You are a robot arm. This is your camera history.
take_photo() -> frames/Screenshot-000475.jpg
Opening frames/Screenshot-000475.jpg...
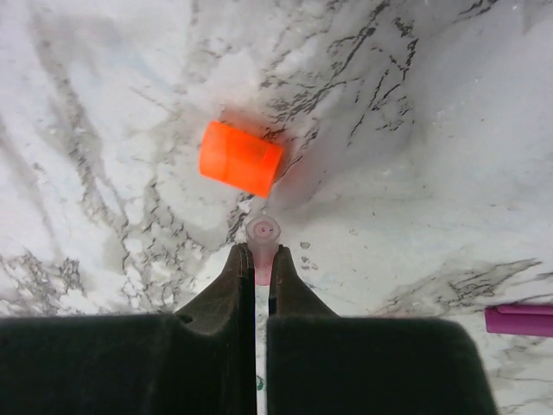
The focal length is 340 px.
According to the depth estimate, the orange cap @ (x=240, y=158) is 0.131 meters from the camera.
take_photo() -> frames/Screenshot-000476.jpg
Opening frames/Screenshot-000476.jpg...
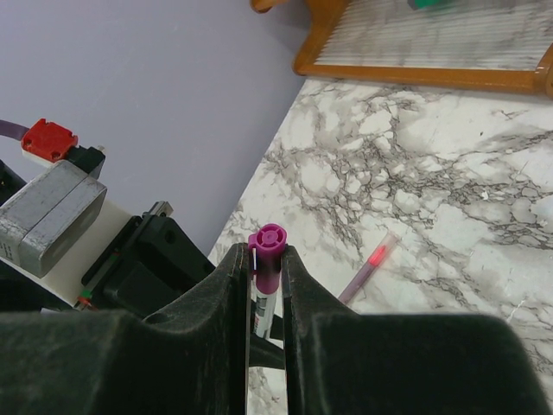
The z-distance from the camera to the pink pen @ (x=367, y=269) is 0.379 meters.
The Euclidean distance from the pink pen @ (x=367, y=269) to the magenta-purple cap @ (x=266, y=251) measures 0.273 meters.
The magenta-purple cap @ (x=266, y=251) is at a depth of 0.131 meters.
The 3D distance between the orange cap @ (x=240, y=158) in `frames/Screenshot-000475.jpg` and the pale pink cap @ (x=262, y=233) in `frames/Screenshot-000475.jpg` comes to 0.031 meters.
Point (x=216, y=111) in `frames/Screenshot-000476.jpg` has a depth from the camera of 0.683 meters.
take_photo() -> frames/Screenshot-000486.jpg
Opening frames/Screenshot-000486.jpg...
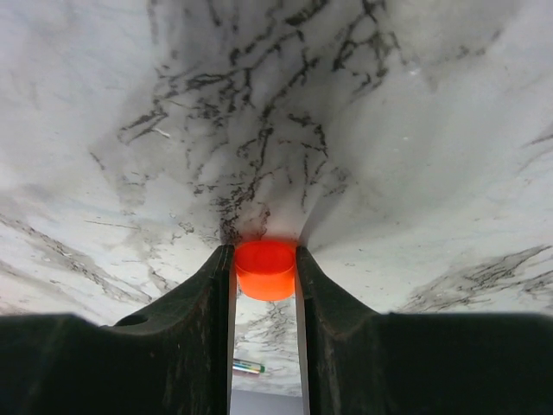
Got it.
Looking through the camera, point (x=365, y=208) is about 0.117 meters away.
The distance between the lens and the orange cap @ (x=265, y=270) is 0.138 meters.
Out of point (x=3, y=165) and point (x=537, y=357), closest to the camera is point (x=537, y=357).
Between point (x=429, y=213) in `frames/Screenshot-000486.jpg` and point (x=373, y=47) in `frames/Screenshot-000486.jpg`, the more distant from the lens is point (x=429, y=213) in `frames/Screenshot-000486.jpg`.
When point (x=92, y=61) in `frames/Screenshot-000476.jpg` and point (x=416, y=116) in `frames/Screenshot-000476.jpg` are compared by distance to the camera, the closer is point (x=416, y=116) in `frames/Screenshot-000476.jpg`.
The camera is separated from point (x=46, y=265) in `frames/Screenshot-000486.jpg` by 0.192 meters.
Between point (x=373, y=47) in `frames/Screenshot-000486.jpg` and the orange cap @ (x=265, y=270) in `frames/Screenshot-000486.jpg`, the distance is 0.094 meters.
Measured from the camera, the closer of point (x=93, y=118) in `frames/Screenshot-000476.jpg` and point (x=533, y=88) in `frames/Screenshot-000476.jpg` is point (x=533, y=88) in `frames/Screenshot-000476.jpg`.
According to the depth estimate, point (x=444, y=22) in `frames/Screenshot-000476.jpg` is 0.446 meters from the camera.
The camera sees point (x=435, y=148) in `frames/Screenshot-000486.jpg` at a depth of 0.090 meters.
